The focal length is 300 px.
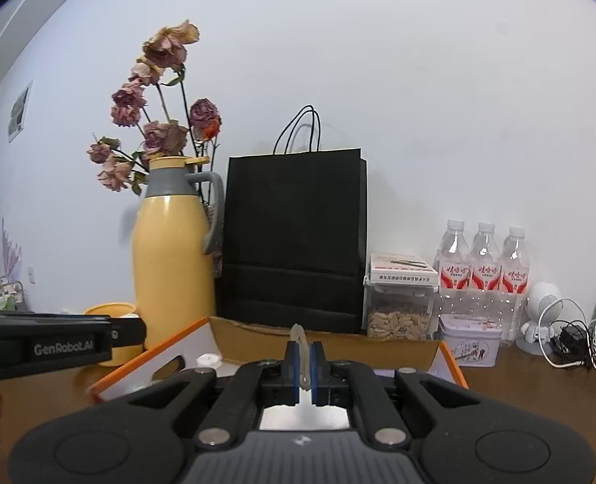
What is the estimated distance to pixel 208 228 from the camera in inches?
18.30

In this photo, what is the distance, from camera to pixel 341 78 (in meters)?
0.554

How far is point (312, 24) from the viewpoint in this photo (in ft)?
1.837

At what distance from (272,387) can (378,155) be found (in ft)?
1.746

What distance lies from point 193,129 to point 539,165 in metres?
0.650

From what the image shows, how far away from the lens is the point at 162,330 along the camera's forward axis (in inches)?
16.24

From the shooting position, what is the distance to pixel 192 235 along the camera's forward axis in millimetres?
431

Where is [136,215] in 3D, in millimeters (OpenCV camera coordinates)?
(-458, -86, 764)

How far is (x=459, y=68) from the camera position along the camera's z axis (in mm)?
473

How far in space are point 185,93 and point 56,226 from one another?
0.815 metres

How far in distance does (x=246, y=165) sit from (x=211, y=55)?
39.2 centimetres

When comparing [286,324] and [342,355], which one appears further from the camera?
[286,324]

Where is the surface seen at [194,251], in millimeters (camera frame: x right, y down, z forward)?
(-155, 13, 432)

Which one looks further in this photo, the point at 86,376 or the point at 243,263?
the point at 243,263

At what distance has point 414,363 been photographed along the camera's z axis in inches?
13.28

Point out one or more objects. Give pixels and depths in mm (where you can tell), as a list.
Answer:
- tin (471, 343): 383 mm
- seed container (400, 313): 429 mm
- thin beige rubber band (299, 337)

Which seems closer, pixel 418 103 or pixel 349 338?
pixel 349 338

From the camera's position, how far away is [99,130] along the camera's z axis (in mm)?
813
